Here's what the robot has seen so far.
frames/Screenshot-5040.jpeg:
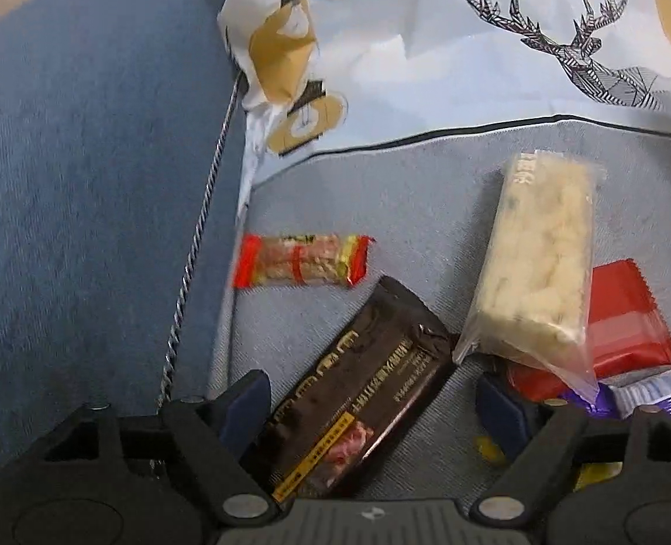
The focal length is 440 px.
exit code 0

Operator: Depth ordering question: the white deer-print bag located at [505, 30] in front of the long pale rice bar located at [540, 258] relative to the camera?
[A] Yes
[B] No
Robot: B
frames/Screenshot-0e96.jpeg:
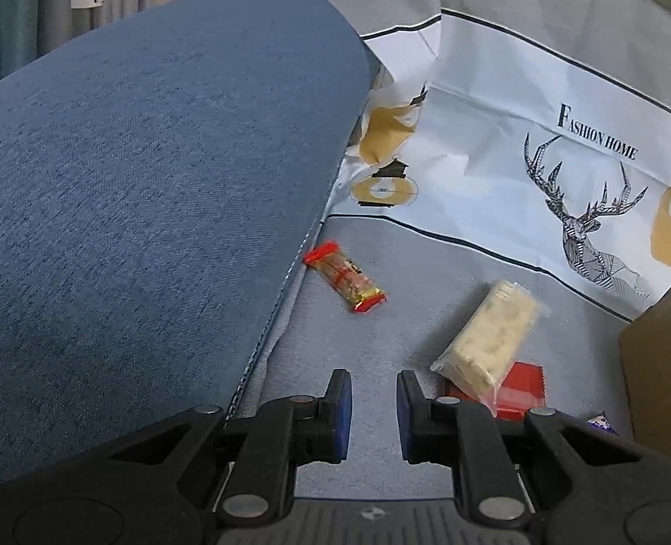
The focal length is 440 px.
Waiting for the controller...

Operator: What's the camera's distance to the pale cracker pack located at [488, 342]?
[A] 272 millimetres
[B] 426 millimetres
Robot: A
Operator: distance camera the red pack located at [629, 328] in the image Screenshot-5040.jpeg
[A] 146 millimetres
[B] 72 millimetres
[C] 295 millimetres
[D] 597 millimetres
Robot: A
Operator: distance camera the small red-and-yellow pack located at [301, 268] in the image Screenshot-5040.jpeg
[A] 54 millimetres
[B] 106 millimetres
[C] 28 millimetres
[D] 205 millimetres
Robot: D
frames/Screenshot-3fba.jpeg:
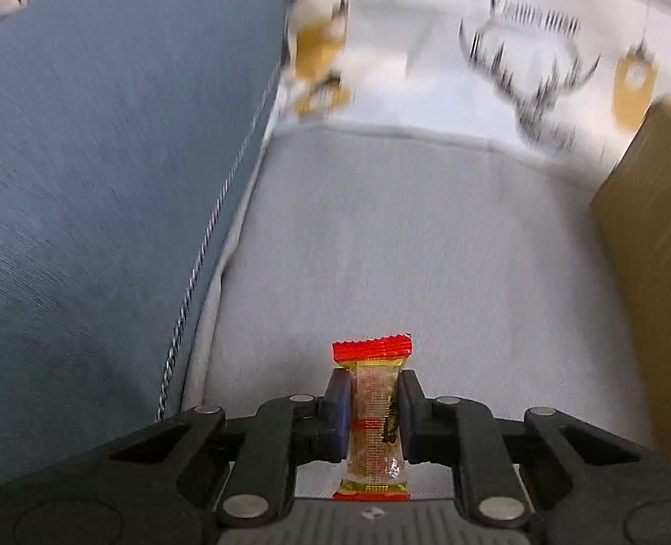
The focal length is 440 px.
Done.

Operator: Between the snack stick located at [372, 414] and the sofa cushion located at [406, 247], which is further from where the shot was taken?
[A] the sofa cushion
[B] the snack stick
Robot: A
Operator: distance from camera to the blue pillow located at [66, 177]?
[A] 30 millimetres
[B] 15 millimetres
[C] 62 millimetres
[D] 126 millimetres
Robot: D
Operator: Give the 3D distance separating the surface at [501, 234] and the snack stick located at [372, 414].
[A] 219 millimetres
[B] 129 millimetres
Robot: A
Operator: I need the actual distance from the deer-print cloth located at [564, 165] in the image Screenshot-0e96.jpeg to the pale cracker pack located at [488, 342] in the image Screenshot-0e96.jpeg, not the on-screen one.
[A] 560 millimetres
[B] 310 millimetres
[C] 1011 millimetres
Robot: B
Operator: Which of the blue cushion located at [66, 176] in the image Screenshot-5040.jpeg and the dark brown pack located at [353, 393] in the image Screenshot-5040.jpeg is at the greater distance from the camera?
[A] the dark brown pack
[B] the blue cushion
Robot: A
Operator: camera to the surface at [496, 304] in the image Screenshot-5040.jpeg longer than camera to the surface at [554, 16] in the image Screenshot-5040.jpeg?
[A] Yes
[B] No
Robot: B
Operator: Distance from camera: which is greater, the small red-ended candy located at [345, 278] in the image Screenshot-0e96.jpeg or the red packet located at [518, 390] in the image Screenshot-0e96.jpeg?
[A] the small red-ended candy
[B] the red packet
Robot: A
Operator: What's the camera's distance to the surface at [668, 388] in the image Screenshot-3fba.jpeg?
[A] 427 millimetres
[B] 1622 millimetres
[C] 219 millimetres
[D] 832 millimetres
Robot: C
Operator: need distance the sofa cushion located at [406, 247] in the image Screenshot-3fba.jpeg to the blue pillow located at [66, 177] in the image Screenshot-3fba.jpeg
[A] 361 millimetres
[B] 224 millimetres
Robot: B
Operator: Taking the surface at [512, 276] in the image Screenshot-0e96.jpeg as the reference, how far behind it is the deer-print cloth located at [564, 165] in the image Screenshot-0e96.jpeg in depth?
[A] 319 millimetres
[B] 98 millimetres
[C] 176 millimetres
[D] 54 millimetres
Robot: B
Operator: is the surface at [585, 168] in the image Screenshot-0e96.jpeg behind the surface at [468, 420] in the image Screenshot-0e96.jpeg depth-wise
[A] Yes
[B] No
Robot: A
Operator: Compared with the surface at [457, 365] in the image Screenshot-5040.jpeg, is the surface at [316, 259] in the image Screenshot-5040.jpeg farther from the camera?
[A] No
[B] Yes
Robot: B
